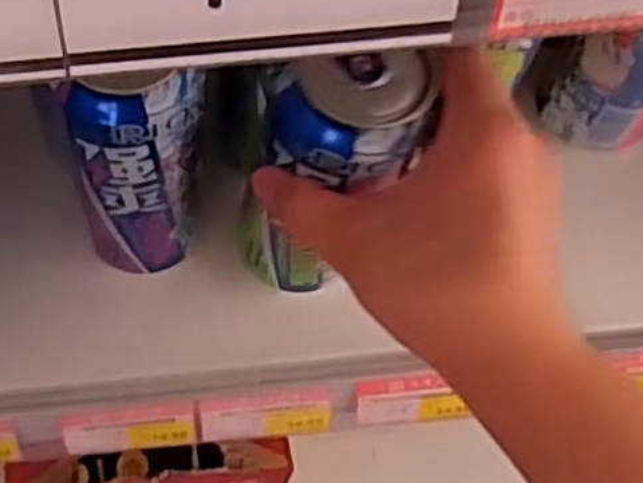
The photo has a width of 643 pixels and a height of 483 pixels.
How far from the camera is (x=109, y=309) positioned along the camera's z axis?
1.534ft

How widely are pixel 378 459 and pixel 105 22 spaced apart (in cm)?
70.8

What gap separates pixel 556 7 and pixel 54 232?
35.7 centimetres

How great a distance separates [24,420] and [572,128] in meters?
0.337

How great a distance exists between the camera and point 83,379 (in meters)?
0.458

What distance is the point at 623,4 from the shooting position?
17.0cm

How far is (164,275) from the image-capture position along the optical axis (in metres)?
0.475

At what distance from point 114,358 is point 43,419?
49 mm

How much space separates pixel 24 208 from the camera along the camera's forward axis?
0.464 m

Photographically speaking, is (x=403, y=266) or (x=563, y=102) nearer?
(x=403, y=266)

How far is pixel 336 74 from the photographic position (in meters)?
0.333

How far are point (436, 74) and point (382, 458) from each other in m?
0.535

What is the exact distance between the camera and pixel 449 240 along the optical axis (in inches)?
12.85

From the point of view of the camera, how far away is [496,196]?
1.061 ft

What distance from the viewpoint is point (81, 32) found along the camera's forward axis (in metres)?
0.149

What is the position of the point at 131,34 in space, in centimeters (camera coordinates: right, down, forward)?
(-3.3, -3.7, 15.1)

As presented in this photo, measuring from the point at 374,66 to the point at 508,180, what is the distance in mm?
65

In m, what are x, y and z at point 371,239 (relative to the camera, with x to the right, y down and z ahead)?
(0.018, -0.001, 0.337)

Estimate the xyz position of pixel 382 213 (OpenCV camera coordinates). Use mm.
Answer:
(22, -10, 336)

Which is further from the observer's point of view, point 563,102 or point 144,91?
point 563,102
